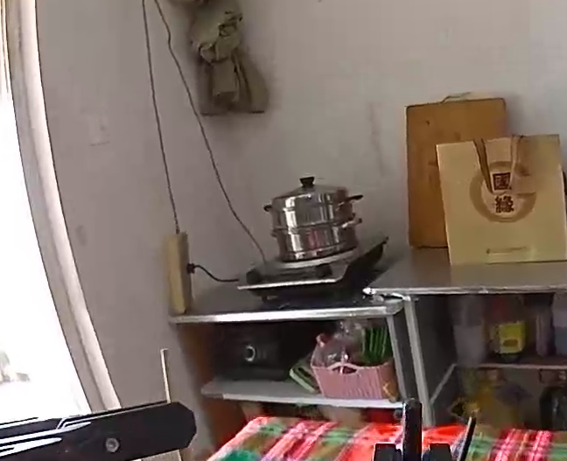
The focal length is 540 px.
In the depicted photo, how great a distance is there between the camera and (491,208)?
126.7cm

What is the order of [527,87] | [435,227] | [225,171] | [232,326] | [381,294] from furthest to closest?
[225,171]
[232,326]
[435,227]
[527,87]
[381,294]

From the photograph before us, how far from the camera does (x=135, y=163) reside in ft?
5.064

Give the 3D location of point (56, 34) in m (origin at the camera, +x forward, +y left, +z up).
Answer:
(1.342, 0.649, 0.557)

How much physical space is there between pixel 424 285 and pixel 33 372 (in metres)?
2.948

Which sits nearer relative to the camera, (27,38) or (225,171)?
(27,38)

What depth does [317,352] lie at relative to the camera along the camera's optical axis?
4.777ft

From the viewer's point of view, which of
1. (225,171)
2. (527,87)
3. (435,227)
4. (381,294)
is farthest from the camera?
(225,171)

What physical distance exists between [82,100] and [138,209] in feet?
1.191

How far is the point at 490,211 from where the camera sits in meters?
1.269

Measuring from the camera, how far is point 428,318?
1.348 metres

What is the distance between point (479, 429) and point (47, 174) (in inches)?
48.52

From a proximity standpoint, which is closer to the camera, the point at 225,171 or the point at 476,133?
the point at 476,133

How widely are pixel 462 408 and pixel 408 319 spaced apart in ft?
1.344

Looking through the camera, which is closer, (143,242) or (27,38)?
(27,38)

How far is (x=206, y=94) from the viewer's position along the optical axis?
1803 mm

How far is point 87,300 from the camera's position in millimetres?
1395

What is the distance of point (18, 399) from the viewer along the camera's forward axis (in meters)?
3.195

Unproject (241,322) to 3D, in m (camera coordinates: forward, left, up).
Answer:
(1.665, 0.132, -0.281)

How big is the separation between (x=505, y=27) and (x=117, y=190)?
1.195 meters

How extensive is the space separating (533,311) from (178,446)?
141.3 cm

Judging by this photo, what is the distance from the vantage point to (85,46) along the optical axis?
1415 millimetres

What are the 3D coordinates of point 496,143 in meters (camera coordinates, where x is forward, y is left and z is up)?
(1.225, -0.503, 0.223)
